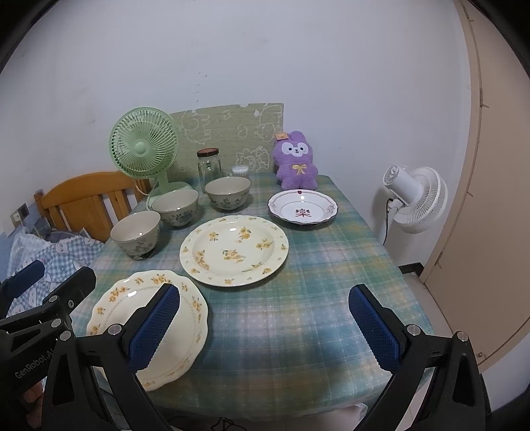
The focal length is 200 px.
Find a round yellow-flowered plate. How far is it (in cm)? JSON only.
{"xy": [234, 249], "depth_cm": 41.5}
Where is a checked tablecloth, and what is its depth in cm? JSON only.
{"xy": [315, 282], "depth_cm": 34.2}
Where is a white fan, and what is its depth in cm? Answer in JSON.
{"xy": [416, 199], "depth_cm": 62.0}
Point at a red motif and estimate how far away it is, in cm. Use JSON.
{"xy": [302, 208], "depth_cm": 54.6}
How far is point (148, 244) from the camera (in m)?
0.375
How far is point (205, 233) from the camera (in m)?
0.425
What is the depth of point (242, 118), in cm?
65.6
